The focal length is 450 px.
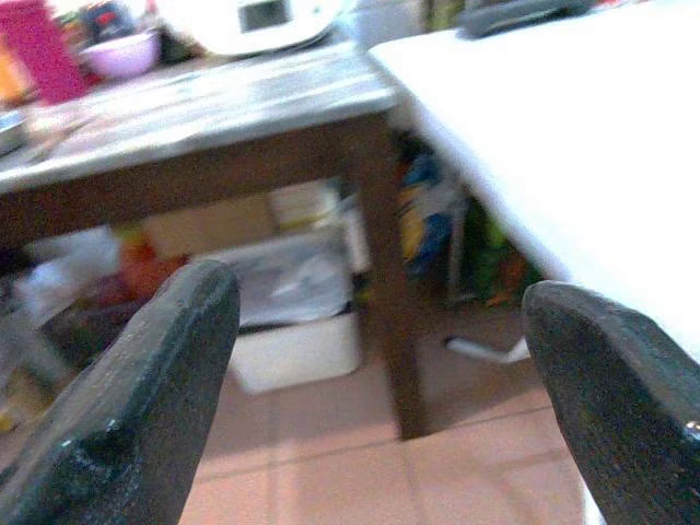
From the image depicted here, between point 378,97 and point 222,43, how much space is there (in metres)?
0.459

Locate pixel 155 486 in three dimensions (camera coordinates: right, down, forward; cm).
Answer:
(-2.9, 3.3, 6.4)

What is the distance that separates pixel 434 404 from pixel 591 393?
96.4 centimetres

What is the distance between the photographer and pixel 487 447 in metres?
0.884

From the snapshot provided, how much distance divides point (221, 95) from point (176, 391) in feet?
2.034

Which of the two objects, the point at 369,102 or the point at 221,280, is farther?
the point at 369,102

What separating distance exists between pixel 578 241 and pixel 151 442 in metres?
0.221

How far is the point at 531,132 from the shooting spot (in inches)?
12.71

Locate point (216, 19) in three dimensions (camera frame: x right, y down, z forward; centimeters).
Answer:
(-25.1, -43.6, 79.8)

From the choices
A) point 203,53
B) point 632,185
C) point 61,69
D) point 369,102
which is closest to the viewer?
point 632,185

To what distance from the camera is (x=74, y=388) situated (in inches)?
2.36

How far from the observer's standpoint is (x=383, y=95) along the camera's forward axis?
0.489m

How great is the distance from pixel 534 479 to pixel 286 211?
31.12 inches

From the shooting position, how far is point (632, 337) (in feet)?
0.224

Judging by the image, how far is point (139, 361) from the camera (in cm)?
6.3

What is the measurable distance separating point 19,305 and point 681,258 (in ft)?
4.440

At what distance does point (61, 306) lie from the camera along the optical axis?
3.799ft

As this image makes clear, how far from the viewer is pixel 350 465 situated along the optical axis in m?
0.901

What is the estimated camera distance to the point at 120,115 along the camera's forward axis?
2.068 feet

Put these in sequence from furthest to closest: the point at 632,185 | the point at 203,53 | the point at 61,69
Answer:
1. the point at 203,53
2. the point at 61,69
3. the point at 632,185

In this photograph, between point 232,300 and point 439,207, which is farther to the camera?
point 439,207

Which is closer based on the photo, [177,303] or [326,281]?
[177,303]

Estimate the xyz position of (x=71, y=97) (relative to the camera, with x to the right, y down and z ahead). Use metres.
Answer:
(-0.521, -0.298, 0.810)
